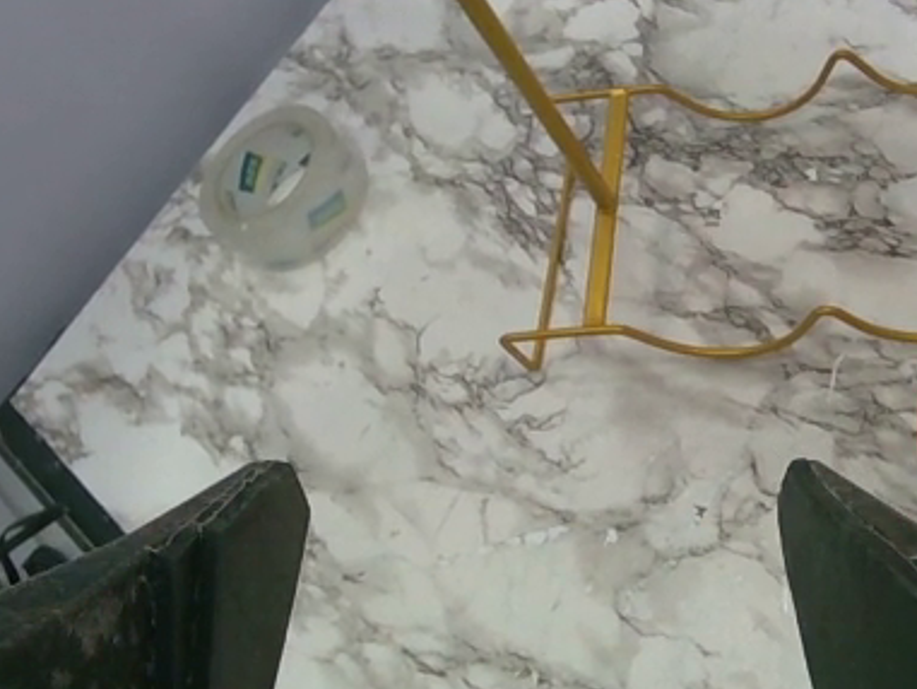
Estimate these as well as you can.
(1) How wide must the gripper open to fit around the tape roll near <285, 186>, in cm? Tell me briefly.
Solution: The tape roll near <285, 186> has a width of 10.6cm.
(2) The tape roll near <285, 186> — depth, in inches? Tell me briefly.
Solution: The tape roll near <285, 186> lies at roughly 26.7in from the camera.
